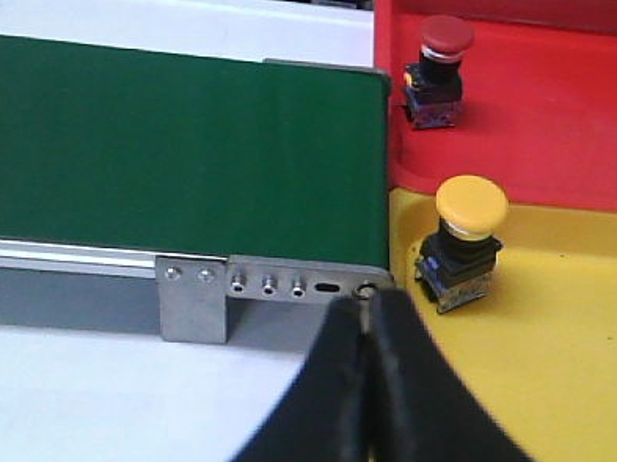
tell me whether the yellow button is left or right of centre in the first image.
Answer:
right
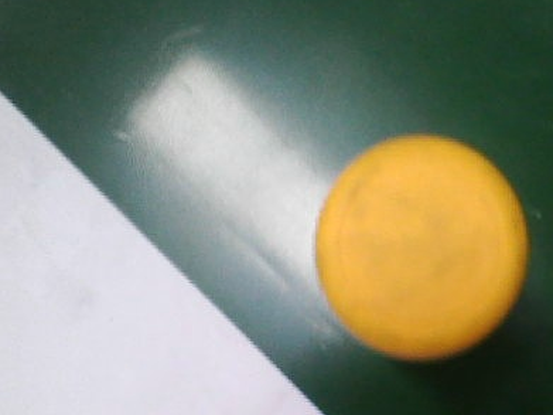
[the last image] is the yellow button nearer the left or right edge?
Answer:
right
